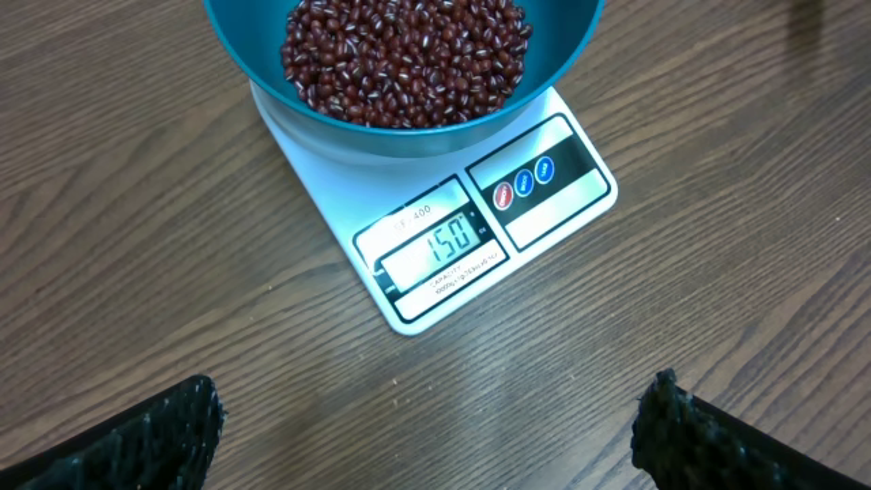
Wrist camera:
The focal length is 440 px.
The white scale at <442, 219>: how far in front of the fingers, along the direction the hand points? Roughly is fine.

It's 15 centimetres.

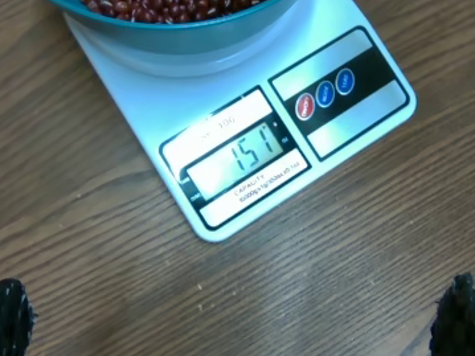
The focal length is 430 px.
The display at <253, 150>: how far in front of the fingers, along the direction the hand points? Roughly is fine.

It's 15 centimetres.

